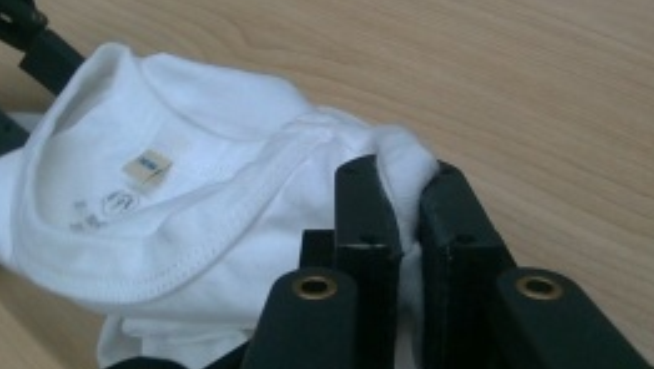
From where this photo was taken, how far away is the point at (x=557, y=86)? -> 25.0 centimetres
From where this photo was taken, how far away is the point at (x=435, y=175)? -> 10.3 centimetres
From where this photo was taken, how far away is the point at (x=610, y=150)? -> 22.3 centimetres
